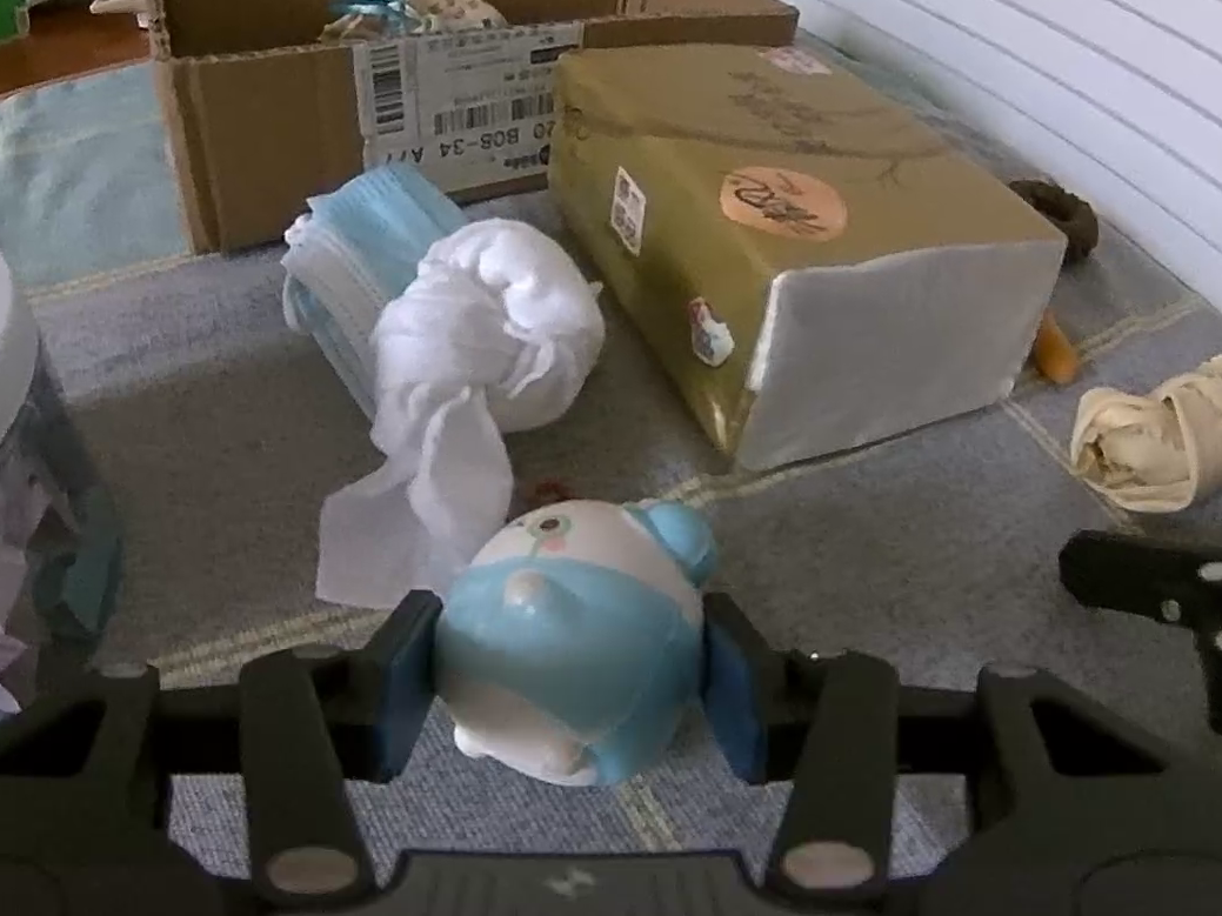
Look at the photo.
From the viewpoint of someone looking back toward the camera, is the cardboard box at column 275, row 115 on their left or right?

Right

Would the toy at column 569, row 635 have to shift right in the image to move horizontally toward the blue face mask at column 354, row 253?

No

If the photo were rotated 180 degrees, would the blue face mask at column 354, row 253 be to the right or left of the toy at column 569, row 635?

Right

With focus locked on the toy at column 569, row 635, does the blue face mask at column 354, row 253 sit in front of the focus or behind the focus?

Behind the focus

